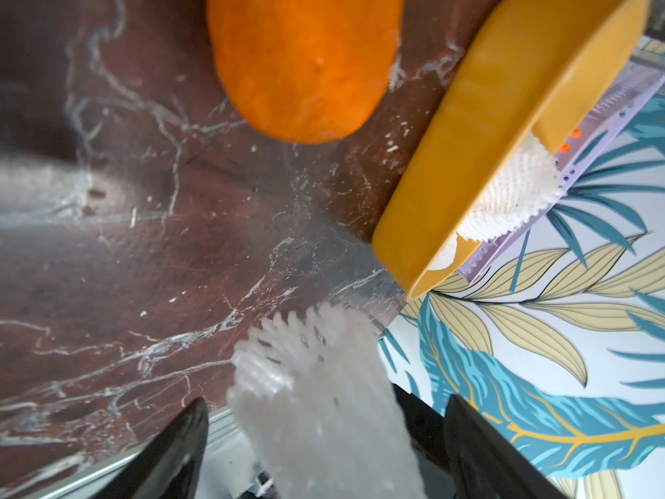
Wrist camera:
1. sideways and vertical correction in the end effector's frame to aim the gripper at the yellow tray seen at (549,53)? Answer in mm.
right by 123 mm; up by 109 mm
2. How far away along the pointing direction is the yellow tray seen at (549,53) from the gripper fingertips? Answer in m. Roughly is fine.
0.12 m
